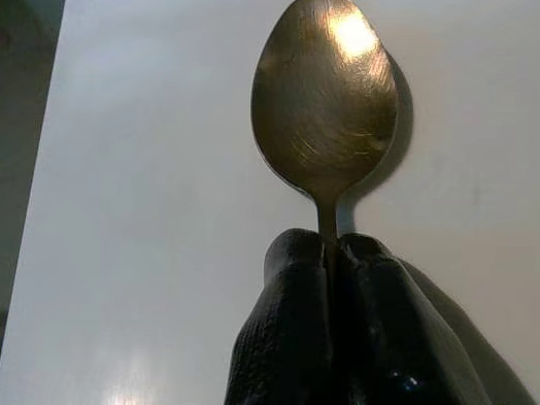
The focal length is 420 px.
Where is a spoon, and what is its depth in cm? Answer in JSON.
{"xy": [326, 88], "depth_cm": 11.8}
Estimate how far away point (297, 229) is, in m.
0.110
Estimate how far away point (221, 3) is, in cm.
16.2
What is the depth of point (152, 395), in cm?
10.2
